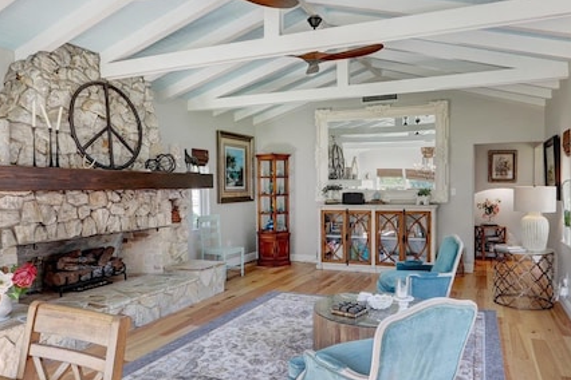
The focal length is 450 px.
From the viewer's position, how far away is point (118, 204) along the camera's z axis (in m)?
4.75

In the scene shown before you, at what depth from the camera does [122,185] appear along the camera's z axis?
4455 mm

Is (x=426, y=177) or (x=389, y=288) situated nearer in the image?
(x=389, y=288)

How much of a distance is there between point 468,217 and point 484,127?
1.37 m

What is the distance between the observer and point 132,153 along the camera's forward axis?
4.97 m

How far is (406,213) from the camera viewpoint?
6.65 meters

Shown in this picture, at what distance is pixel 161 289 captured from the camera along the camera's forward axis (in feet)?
15.3

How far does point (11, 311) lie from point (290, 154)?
4986mm

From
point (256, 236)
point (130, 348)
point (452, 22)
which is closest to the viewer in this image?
point (452, 22)

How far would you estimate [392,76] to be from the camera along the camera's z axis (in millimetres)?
6948

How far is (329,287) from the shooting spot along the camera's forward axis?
5.95 m

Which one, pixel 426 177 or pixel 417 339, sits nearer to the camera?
pixel 417 339

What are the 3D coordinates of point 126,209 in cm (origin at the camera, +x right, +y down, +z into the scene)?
(-171, 21, 485)

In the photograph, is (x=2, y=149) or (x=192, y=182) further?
(x=192, y=182)

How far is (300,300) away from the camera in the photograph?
520 cm

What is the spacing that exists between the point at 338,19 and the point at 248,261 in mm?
4450

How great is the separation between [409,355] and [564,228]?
12.1 feet

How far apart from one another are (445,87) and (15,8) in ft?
13.9

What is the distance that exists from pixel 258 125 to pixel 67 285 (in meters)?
4.50

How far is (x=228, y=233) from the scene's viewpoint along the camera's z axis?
728 centimetres

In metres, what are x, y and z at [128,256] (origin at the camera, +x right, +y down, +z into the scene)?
(-1.95, 0.82, 5.62)

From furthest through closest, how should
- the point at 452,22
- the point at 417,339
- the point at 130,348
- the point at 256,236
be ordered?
the point at 256,236, the point at 130,348, the point at 452,22, the point at 417,339

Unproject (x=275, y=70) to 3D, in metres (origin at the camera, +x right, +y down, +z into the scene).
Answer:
(-0.13, -1.58, 5.83)
